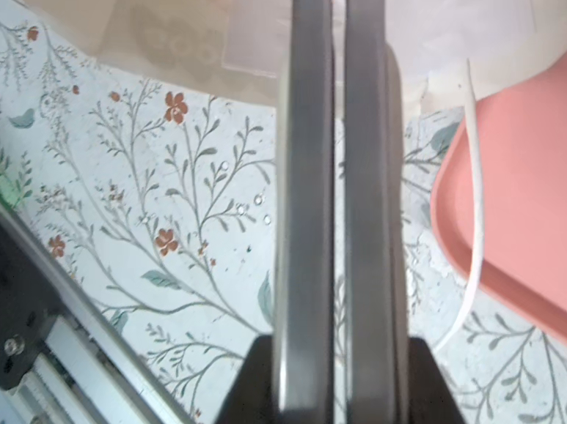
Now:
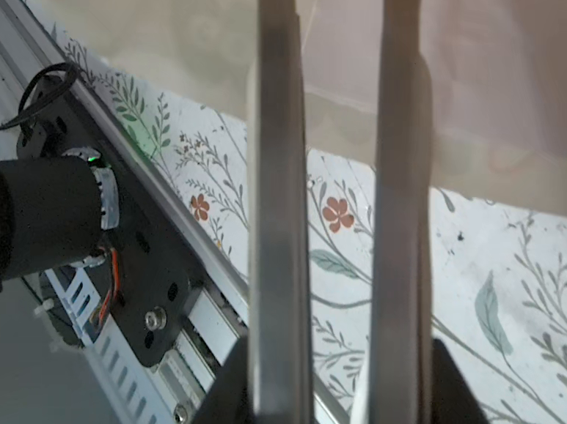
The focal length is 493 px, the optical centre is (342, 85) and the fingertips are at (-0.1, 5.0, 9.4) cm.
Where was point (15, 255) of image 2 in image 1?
out of view
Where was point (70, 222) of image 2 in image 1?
out of view
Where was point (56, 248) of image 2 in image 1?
out of view
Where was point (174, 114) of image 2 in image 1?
[36, 169]
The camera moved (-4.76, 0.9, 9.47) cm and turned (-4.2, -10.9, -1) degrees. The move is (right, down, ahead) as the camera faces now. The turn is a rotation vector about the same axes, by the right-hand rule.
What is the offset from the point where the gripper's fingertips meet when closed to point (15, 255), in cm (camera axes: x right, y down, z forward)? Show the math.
In image 1: out of view, so can't triangulate
Estimated depth ≈ 25.7 cm
Right of the camera ≈ -17.1 cm
Down from the camera ≈ 8.3 cm
From the fingertips = (right, down, depth) - fingertips = (-17.1, 8.3, 25.7) - (-0.1, 5.0, 9.4) = (-17.0, 3.3, 16.3) cm
Would the fingertips close on that exact spot? no
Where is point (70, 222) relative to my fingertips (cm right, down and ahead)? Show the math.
In image 1: out of view, so can't triangulate
Estimated depth ≈ 28.2 cm
Right of the camera ≈ -15.6 cm
Down from the camera ≈ 7.4 cm
From the fingertips = (right, down, depth) - fingertips = (-15.6, 7.4, 28.2) - (-0.1, 5.0, 9.4) = (-15.5, 2.4, 18.8) cm
Would the fingertips close on that exact spot? no
